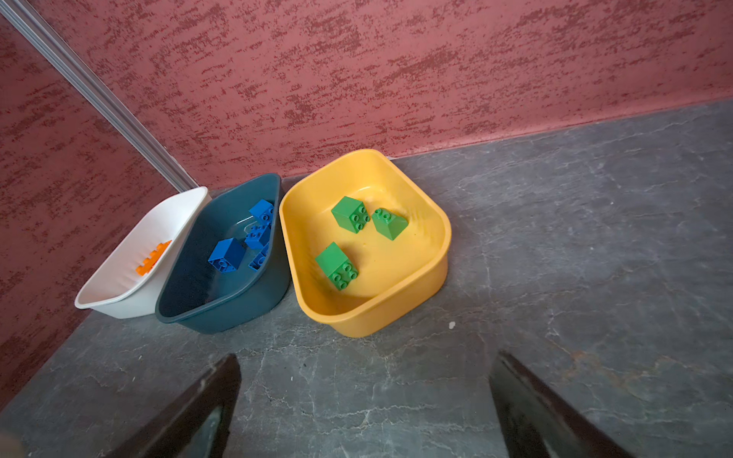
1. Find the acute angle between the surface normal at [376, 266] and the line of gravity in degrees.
2
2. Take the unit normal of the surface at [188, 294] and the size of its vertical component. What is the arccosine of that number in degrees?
84
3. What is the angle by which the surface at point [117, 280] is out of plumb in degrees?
3
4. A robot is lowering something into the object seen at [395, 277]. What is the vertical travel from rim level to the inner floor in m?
0.063
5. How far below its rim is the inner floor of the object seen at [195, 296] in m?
0.064
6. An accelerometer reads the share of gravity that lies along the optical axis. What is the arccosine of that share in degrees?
47
